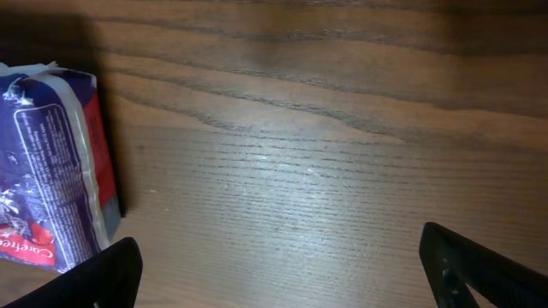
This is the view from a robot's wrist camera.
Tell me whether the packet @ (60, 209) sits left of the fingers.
yes
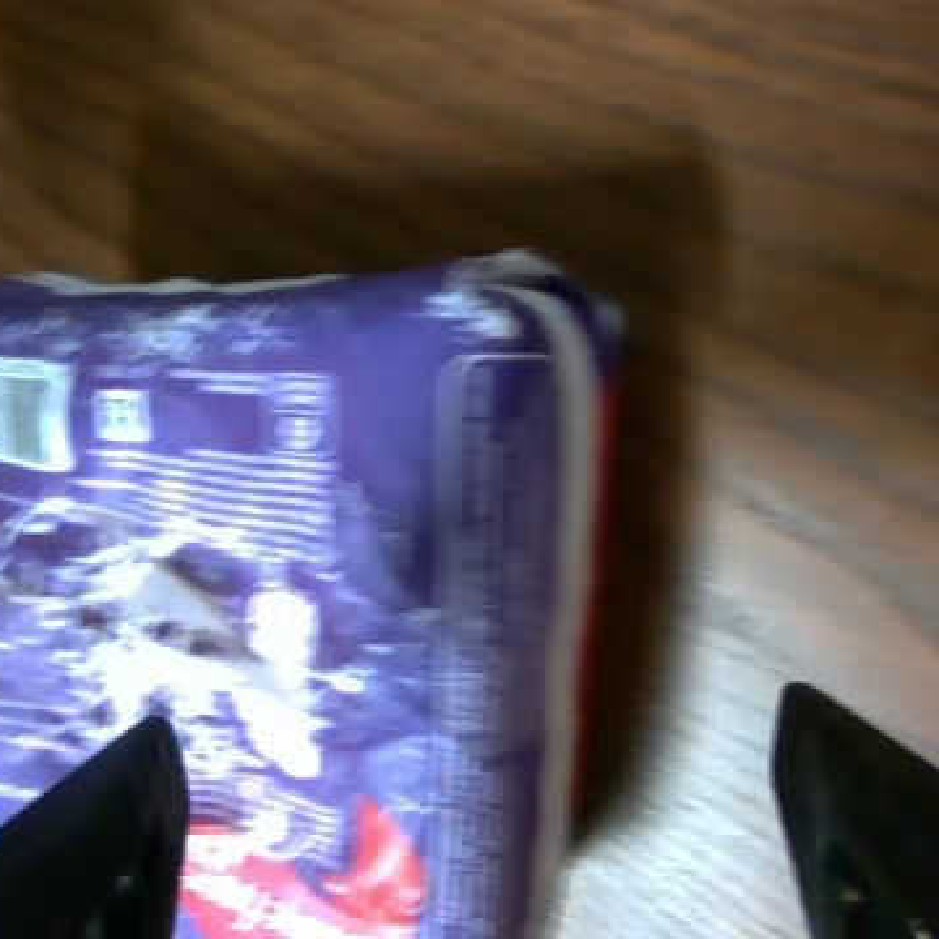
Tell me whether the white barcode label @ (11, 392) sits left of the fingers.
yes
